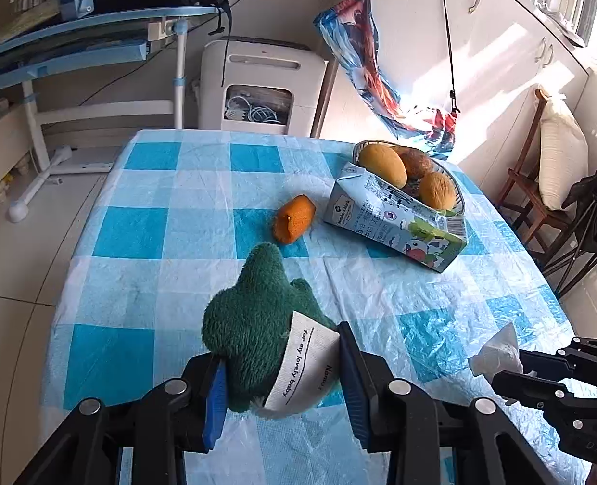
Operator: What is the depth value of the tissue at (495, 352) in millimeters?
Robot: 158 mm.
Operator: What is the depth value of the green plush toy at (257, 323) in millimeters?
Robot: 99 mm.
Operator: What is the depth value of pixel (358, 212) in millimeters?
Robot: 237 mm.
